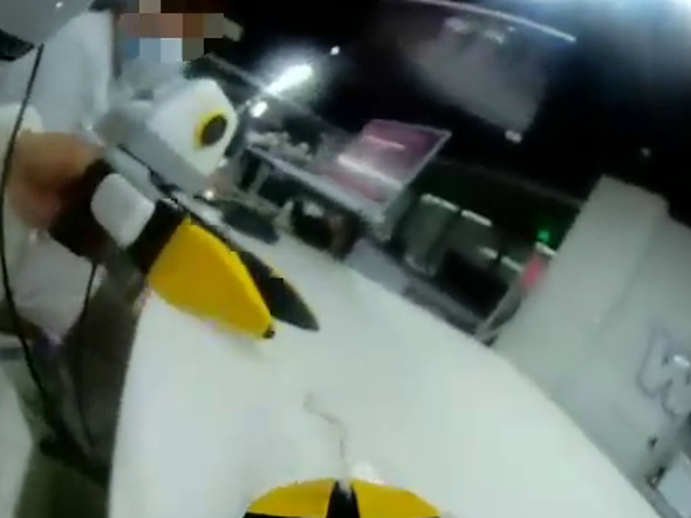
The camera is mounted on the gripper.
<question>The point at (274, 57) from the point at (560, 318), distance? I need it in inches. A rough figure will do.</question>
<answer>Close to 160 inches.</answer>
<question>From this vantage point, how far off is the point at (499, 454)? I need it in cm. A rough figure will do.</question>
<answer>Roughly 29 centimetres.</answer>
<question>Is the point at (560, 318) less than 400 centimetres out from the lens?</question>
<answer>yes</answer>
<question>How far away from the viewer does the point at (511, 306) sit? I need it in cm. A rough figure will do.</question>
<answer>Around 289 centimetres.</answer>
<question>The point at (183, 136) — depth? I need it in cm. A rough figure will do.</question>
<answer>19 centimetres.</answer>
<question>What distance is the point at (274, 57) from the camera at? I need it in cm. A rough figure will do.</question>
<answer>Its depth is about 366 centimetres.</answer>
